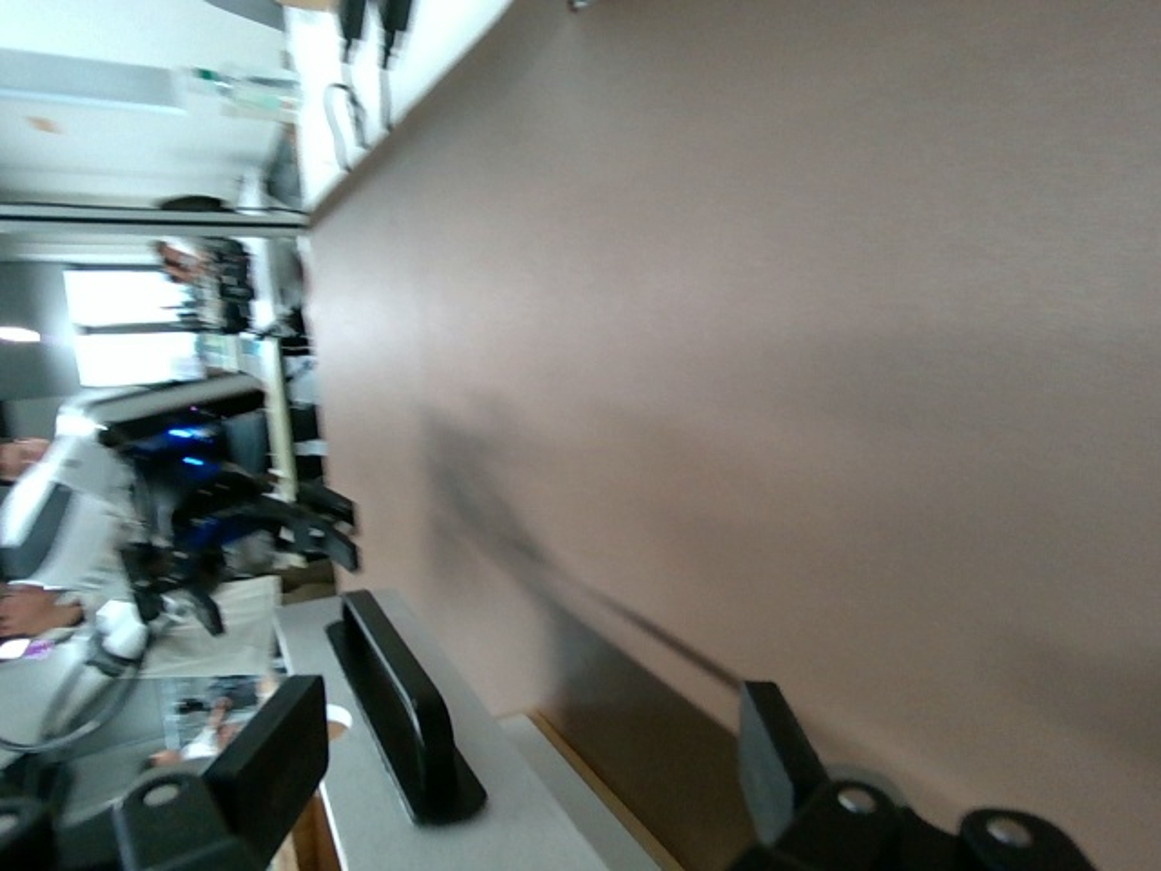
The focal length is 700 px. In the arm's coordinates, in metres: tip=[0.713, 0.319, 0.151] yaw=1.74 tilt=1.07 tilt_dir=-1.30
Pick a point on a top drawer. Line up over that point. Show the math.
Top drawer: pixel (392, 764)
Spot straight below the gripper: (940, 566)
Error right in the picture ≈ -0.120 m
Error up in the picture ≈ -0.092 m
Picture right, in the arm's axes = (cos(yaw), sin(yaw)) = (cos(1.74), sin(1.74)) = (-0.168, 0.986)
Picture up, in the arm's axes = (-sin(yaw), cos(yaw)) = (-0.986, -0.168)
Move = error right * picture right + error up * picture up = -0.120 * (-0.168, 0.986) + (-0.092) * (-0.986, -0.168) = (0.111, -0.103) m
New position = tip + move = (0.713, 0.319) + (0.111, -0.103) = (0.824, 0.216) m
Length of the move = sqrt(0.111^2 + (-0.103)^2) = 0.151 m
Lined up before moving (within 0.02 m)? 0.151 >= 0.02, so no
